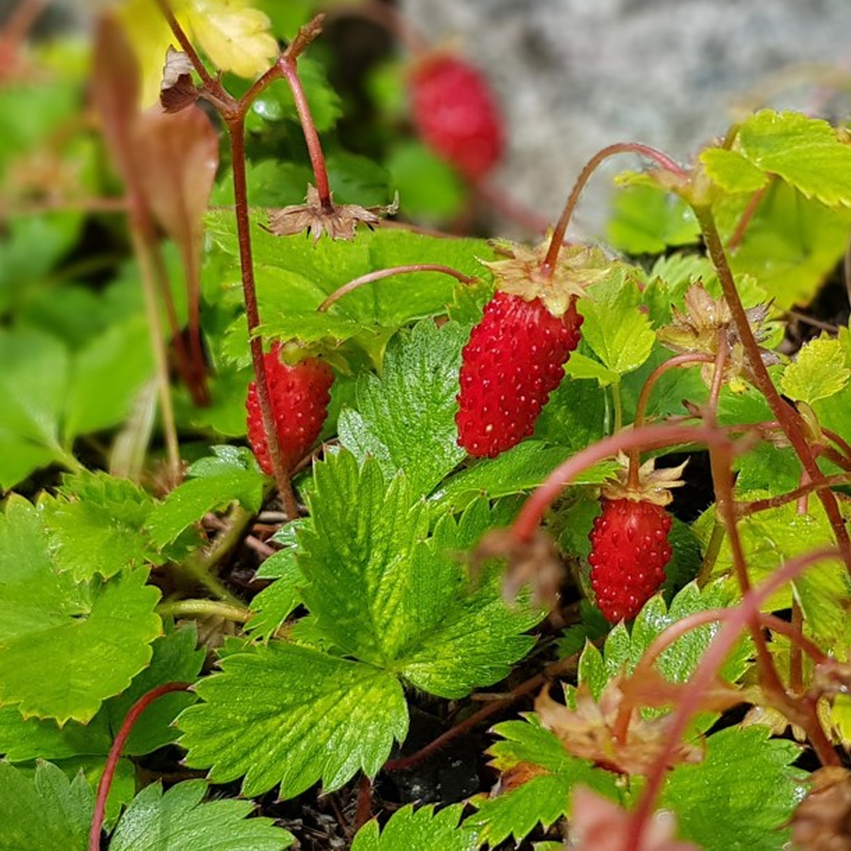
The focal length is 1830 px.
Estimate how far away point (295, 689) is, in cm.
19.1
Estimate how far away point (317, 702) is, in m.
0.191
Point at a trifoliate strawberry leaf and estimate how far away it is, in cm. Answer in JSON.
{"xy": [16, 625], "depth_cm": 20.6}
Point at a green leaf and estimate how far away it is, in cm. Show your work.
Pixel: (399, 583)
Edges: (309, 486), (494, 680)
Apparent size = √((494 − 309)² + (680 − 486)²) = 268 px
Physical size ≈ 2.9 cm
Depth = focal length × physical size / apparent size = 1830 × 2.9 / 268 = 19.8 cm
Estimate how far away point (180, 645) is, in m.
0.208
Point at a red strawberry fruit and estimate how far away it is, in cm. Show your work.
Pixel: (631, 540)
Edges: (614, 621), (649, 462)
Apparent size = √((649 − 614)² + (621 − 462)²) = 163 px
Physical size ≈ 1.7 cm
Depth = focal length × physical size / apparent size = 1830 × 1.7 / 163 = 19.1 cm
